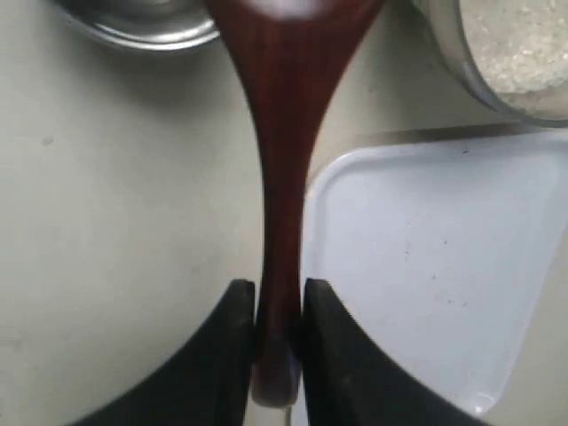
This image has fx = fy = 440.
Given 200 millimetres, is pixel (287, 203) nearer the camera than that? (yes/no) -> yes
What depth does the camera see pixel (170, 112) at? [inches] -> Roughly 7.7 inches from the viewpoint.
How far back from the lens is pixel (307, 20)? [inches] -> 2.7 inches from the camera.
